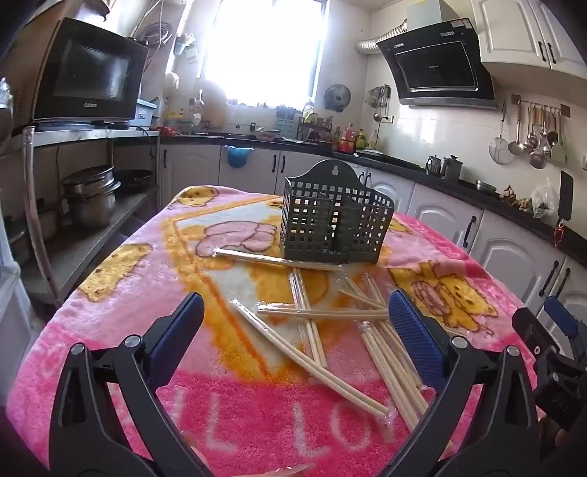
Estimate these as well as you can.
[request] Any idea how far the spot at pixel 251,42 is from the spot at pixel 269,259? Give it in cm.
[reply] 231.0
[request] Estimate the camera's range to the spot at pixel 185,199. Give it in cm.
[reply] 58.7
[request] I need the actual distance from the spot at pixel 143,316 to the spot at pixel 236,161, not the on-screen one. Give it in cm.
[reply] 131.4
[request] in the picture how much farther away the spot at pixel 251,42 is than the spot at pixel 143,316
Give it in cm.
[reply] 139.5
